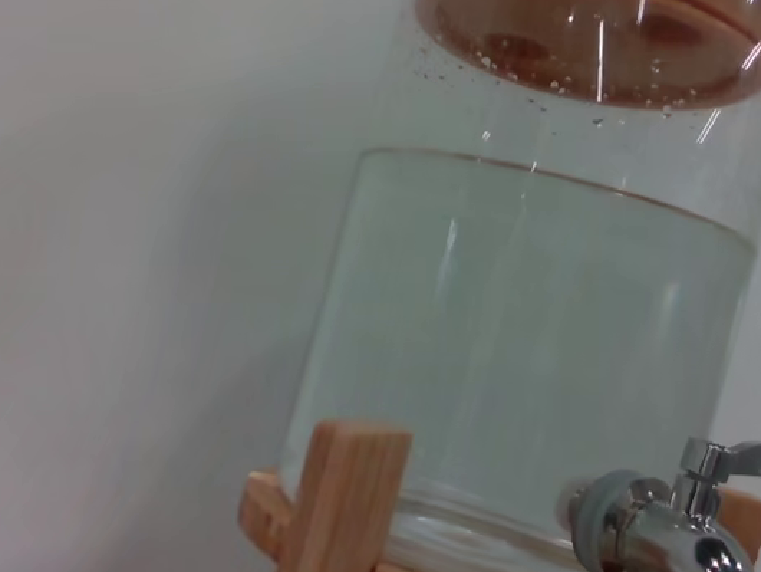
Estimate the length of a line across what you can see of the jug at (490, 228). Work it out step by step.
Actual size ≈ 13.7 cm
Edge pixels: (352, 196), (744, 289)
Size in pixels = √((744 - 352)² + (289 - 196)²) = 403 px
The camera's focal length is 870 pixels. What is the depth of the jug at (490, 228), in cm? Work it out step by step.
Distance from the camera = focal length × actual size / size in pixels = 870 × 13.7 / 403 = 29.6 cm
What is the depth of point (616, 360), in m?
0.27
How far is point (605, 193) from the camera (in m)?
0.27
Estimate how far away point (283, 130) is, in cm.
43.0
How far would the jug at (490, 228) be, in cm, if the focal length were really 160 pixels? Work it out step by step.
Distance from the camera = focal length × actual size / size in pixels = 160 × 13.7 / 403 = 5.4 cm
